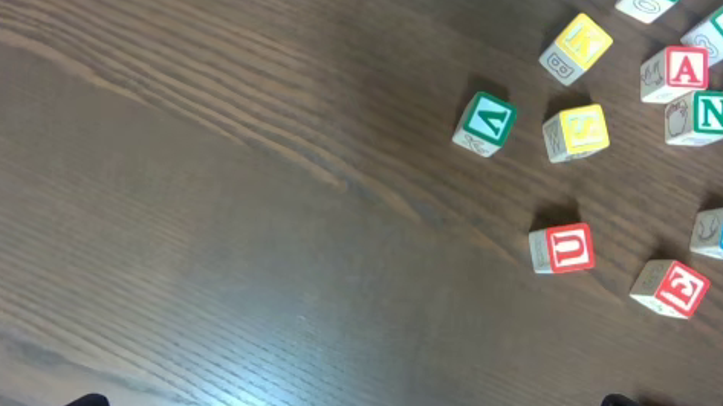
Please work out how wide the red-lettered cube near (561, 246) is. (Unit: millimetres)
Answer: Roughly 38 mm
Could you estimate how far the red-lettered cube near (561, 246) is from the camera, in millimetres?
Answer: Roughly 330 mm
